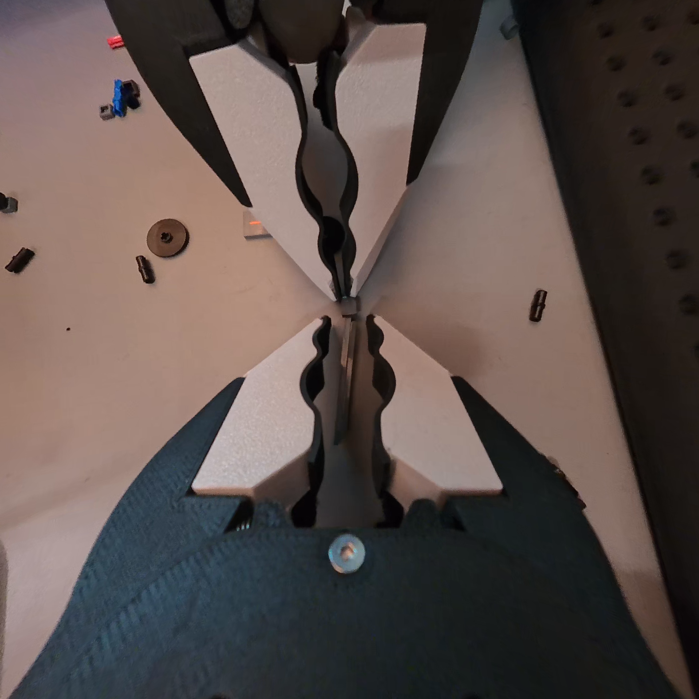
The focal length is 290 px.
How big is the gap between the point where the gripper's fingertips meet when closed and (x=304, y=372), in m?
0.062

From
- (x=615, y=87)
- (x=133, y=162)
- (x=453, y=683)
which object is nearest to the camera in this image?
(x=453, y=683)

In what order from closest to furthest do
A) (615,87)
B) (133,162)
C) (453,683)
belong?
1. (453,683)
2. (615,87)
3. (133,162)

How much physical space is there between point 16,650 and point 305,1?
0.965 ft

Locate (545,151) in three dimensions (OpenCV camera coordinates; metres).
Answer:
(0.113, -0.114, 0.168)

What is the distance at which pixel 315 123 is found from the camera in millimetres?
179

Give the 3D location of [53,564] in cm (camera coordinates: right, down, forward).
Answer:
(-15.1, 11.0, 15.0)

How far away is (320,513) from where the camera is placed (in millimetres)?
147

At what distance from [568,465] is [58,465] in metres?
0.264

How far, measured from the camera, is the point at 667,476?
0.130 metres

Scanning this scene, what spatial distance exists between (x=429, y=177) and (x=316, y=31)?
0.336ft

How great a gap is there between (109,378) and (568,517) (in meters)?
0.206

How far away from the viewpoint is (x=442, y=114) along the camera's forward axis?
0.300 ft

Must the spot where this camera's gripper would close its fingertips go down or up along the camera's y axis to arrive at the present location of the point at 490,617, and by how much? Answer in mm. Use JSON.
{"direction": "down", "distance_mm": 54}

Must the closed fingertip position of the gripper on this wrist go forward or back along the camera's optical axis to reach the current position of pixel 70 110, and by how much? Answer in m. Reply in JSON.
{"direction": "forward", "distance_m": 0.039}

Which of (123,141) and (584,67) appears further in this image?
(123,141)

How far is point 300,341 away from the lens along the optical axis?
11.2 centimetres

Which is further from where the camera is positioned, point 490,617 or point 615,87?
point 615,87

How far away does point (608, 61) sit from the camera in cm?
15.2

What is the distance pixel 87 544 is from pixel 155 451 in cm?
5.6

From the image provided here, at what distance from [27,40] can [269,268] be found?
242 mm

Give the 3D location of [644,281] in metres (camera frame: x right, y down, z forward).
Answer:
(0.137, -0.032, 0.137)

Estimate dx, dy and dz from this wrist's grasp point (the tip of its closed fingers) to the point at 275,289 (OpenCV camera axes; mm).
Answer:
(-42, -18, 14)

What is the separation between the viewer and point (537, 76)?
0.560 feet

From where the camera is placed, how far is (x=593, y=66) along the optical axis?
15.2 centimetres

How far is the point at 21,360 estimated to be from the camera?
0.167m
